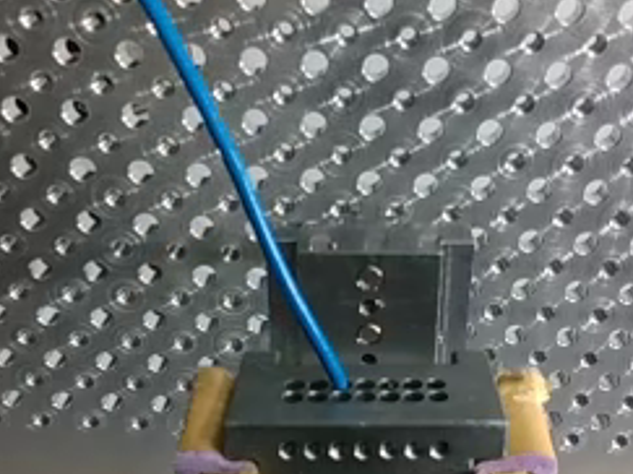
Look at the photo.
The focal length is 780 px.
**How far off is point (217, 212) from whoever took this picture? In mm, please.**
Approximately 283 mm.

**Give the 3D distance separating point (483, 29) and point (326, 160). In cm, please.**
Best guess: 6.7 cm.

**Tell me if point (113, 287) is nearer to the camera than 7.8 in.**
No.

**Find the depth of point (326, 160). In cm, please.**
About 27.3 cm.

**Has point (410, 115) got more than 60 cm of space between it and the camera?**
No.

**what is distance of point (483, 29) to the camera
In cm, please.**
The depth is 25.2 cm.

